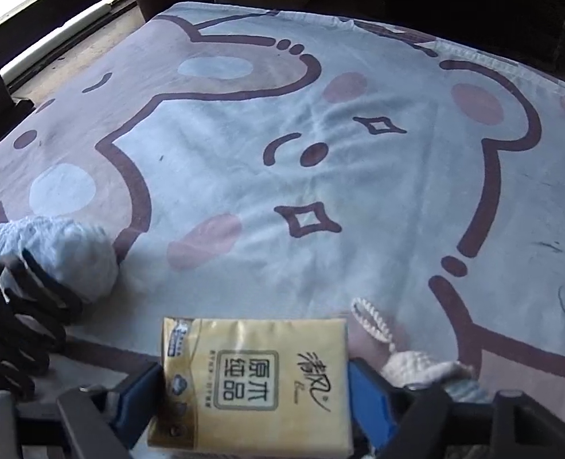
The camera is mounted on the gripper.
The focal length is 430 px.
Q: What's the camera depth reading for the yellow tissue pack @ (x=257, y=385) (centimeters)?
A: 12.7 centimetres.
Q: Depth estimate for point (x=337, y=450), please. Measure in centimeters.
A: 11.6 centimetres.
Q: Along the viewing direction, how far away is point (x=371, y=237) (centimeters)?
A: 22.2 centimetres.
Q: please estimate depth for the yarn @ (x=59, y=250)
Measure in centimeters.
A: 17.8 centimetres.
